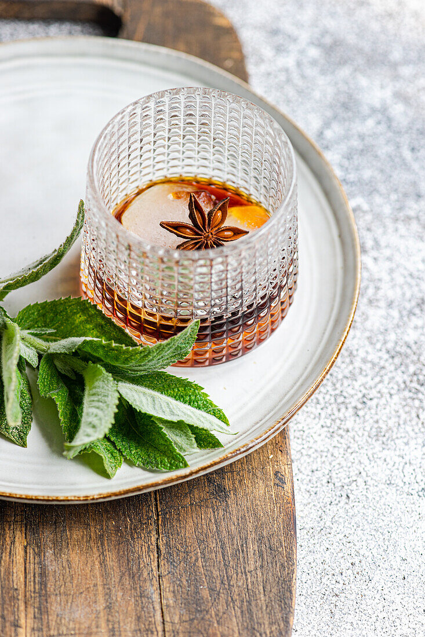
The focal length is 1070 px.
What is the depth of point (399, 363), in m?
0.527
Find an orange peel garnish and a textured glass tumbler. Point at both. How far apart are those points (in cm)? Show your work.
Orange peel garnish: at (249, 215), depth ≈ 46.1 cm
Textured glass tumbler: at (194, 276), depth ≈ 40.5 cm
Difference in the image plane ≈ 3.7 cm
Depth difference = 46.1 − 40.5 = 5.6 cm
Total distance = √(difference in the image plane² + depth difference²) = √(3.7² + 5.6²) = 6.7 cm
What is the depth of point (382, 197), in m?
0.607
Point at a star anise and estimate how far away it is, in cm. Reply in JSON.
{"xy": [204, 227], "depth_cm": 45.1}
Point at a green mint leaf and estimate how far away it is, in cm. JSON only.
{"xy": [74, 412], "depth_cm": 41.1}
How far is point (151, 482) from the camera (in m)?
0.405
